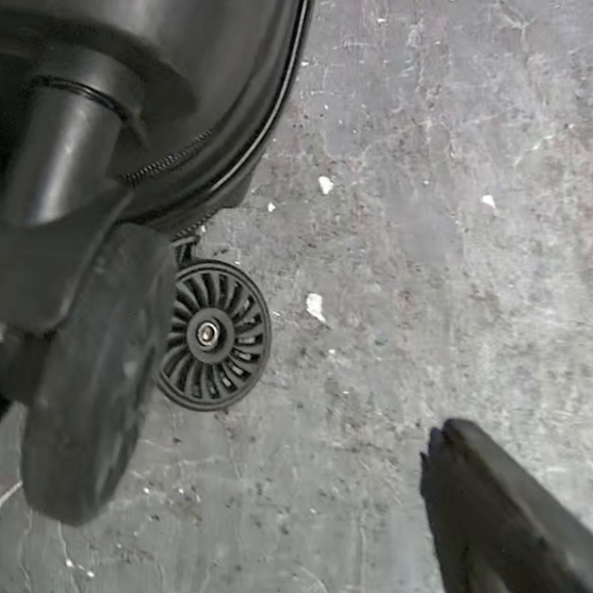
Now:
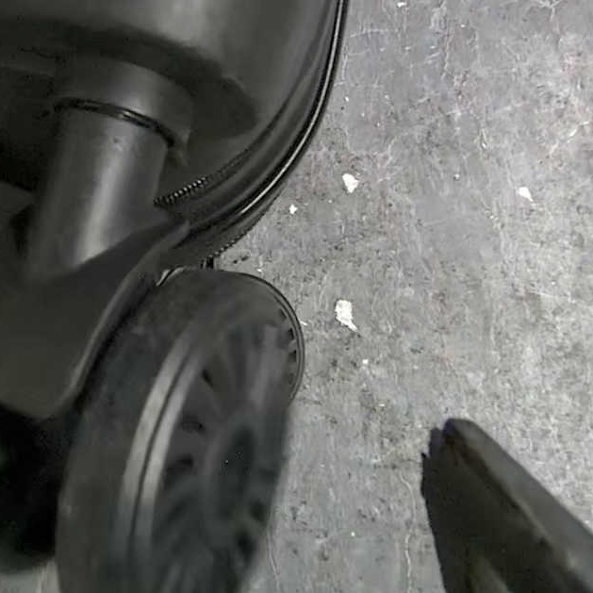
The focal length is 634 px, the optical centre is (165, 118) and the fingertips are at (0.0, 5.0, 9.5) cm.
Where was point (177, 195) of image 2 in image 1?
[142, 172]
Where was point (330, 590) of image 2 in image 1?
[289, 562]
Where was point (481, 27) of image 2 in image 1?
[455, 45]
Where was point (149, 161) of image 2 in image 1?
[105, 132]
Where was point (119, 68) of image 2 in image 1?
[82, 53]
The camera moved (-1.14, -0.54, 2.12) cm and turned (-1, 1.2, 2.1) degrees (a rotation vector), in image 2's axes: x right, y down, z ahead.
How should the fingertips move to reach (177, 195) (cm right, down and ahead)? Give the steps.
Match in image 1: (142, 172)
Lens distortion: small
Without the rotation = (142, 172) rotated by (1, -1.2, -2.1) degrees = (131, 162)
Shift in x = 131 - 177 = -46 px
Pixels from centre = 131 - 165 = -34 px
Depth = (focal length * move right - pixels from centre * move ahead) / shift = (634 * (-1.14) - (-34) * 2.12) / (-46) = (-722.76 - (-72.08)) / (-46) = -650.68 / (-46) = 14.1 cm
Right of the camera = (x - centre x) * depth / focal length = (177 - 165) * 14.1 / 634 = 0.3 cm
Down from the camera = (y - centre y) * depth / focal length = (195 - 118) * 14.1 / 634 = 1.7 cm
Offset = (right, down, depth) - fingertips = (0.3, 1.7, 14.1) - (0.0, 5.0, 9.5) = (0.3, -3.3, 4.6) cm
Between the fingers? no
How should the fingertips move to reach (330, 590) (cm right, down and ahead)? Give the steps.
Match in image 1: (289, 562)
Lens distortion: small
Without the rotation = (289, 562) rotated by (1, -1.2, -2.1) degrees = (290, 539)
Shift in y = 539 - 590 = -51 px
Pixels from centre = 539 - 118 = 421 px
Depth = (focal length * move down - pixels from centre * move ahead) / shift = (634 * (-0.54) - 421 * 2.12) / (-51) = (-342.36 - 892.52) / (-51) = -1234.88 / (-51) = 24.2 cm
Right of the camera: about 6.3 cm
Down from the camera: about 16.9 cm
Offset = (right, down, depth) - fingertips = (6.3, 16.9, 24.2) - (0.0, 5.0, 9.5) = (6.3, 11.9, 14.7) cm
Between the fingers? no
